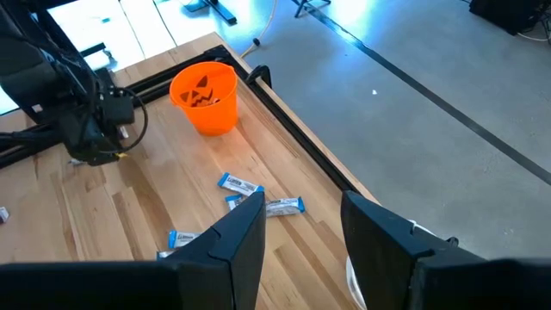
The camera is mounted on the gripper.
Operator: 9.2 inches wide hole, the orange cup at pixel x=203, y=85 pass or not
Options: No | Yes
Robot: Yes
Operator: distance from camera to the orange cup at pixel x=203, y=85?
Options: 27 inches | 9 inches | 5 inches | 15 inches
Robot: 27 inches
